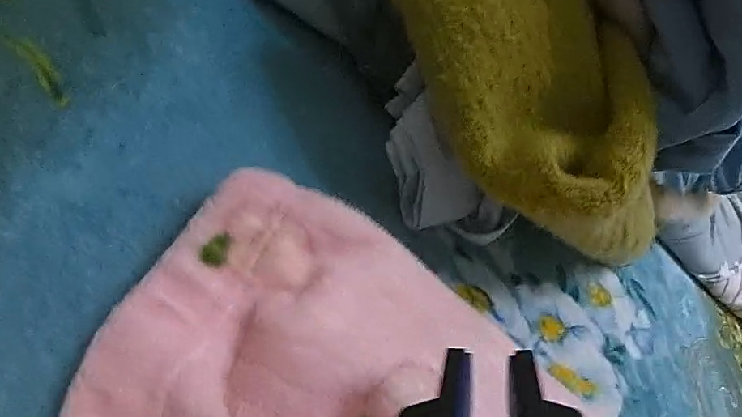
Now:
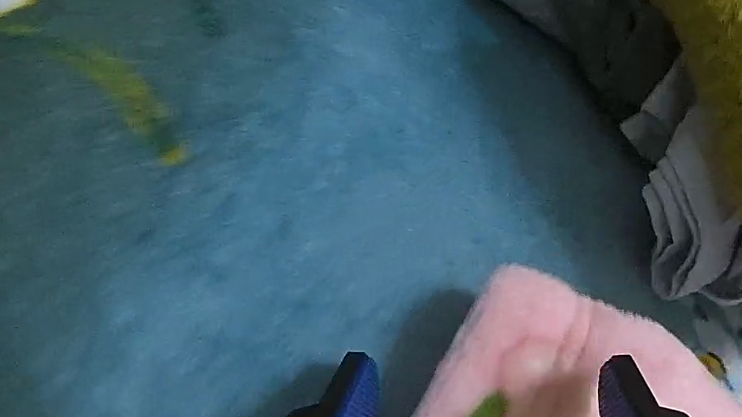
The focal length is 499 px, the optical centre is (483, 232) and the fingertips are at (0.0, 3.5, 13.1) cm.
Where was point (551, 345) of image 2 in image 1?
[264, 208]
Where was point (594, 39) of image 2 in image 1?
[362, 40]
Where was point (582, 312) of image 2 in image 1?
[290, 191]
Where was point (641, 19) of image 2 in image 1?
[394, 21]
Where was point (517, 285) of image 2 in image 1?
[249, 175]
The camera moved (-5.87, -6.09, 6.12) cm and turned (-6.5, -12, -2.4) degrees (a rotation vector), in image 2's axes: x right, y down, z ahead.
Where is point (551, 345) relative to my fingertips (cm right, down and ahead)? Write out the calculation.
Match in image 1: (264, 208)
Lens distortion: significant, but it mostly cancels in the depth
Corrected for the turn = (264, 208) rotated by (6.5, 12, 2.4) degrees = (380, 147)
Disparity in y = 147 - 345 = -198 px
Pixels from centre = 147 - 232 = -85 px
Depth = (focal length · move down - pixels from centre · move ahead) / disparity = (499 · (-6.09) - (-85) · 6.12) / (-198) = (-3038.91 - (-520.2)) / (-198) = -2518.71 / (-198) = 12.7 cm
Right of the camera = (x - centre x) · depth / focal length = (551 - 483) · 12.7 / 499 = 1.7 cm
Down from the camera = (y - centre y) · depth / focal length = (345 - 232) · 12.7 / 499 = 2.9 cm
From the fingertips = (right, down, depth) - fingertips = (1.7, 2.9, 12.7) - (0.0, 3.5, 13.1) = (1.7, -0.6, -0.4) cm
Between the fingers? yes
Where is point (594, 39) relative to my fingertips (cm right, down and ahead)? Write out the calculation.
Match in image 1: (362, 40)
Lens distortion: too large to triangulate
Depth by eye ≈ 21.6 cm
Right of the camera ≈ 5.2 cm
Down from the camera ≈ -9.0 cm
From the fingertips = (right, down, depth) - fingertips = (5.2, -9.0, 21.6) - (0.0, 3.5, 13.1) = (5.2, -12.5, 8.5) cm
Between the fingers? no
